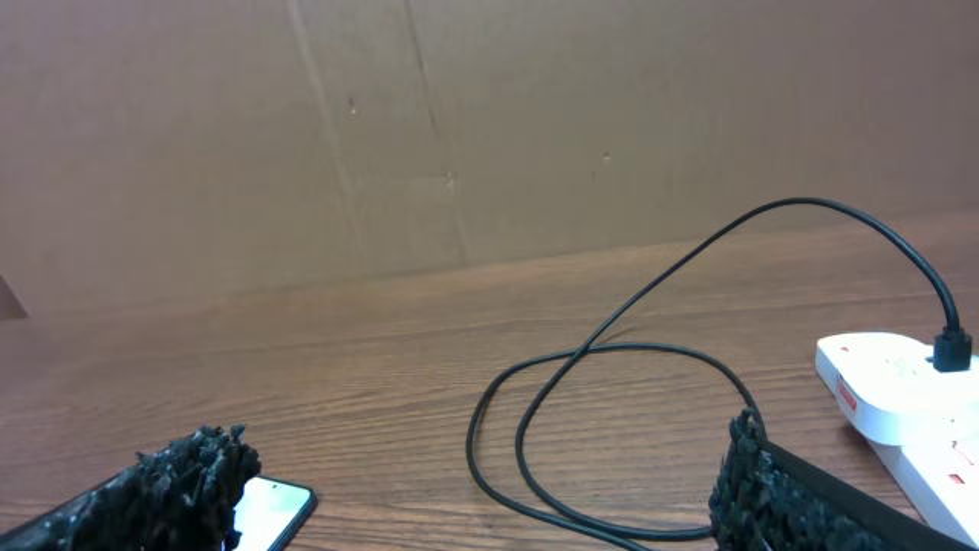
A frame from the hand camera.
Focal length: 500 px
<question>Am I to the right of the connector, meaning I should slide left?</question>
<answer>nope</answer>
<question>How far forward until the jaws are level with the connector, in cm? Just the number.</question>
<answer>14.0</answer>
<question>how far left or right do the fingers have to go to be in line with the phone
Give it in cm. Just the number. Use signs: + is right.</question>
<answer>-14.4</answer>
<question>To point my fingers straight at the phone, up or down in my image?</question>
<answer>down</answer>
